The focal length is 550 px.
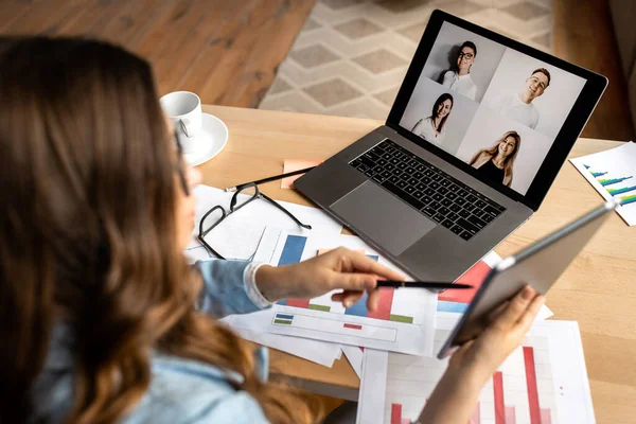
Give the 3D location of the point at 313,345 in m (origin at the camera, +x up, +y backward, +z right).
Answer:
(-0.19, -0.78, -0.01)

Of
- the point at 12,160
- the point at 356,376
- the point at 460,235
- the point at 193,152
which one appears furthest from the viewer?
the point at 193,152

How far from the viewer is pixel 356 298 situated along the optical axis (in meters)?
0.80

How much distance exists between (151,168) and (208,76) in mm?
2056

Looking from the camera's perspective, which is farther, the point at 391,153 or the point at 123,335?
the point at 391,153

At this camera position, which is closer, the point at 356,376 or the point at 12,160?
the point at 12,160

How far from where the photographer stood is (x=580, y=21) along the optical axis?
2613 millimetres

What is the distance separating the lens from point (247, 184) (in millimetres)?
1001

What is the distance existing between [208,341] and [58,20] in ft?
8.93

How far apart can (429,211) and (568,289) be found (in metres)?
0.25

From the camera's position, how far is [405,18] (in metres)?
2.69

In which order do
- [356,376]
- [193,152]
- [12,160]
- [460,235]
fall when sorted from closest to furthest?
1. [12,160]
2. [356,376]
3. [460,235]
4. [193,152]

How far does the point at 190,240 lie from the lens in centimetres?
93

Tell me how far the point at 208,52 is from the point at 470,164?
190 cm

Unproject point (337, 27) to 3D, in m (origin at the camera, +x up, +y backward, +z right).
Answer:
(0.90, -2.66, 0.10)

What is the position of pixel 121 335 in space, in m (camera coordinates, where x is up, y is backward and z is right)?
(-0.11, -0.50, -0.18)

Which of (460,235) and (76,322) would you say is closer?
(76,322)

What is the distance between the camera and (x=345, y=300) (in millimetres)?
795

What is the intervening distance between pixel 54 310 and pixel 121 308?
0.18ft

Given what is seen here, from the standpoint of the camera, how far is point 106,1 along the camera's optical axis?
2.93 m

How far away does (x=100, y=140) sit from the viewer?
0.46 meters

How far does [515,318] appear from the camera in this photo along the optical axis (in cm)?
70

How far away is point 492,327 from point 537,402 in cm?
12
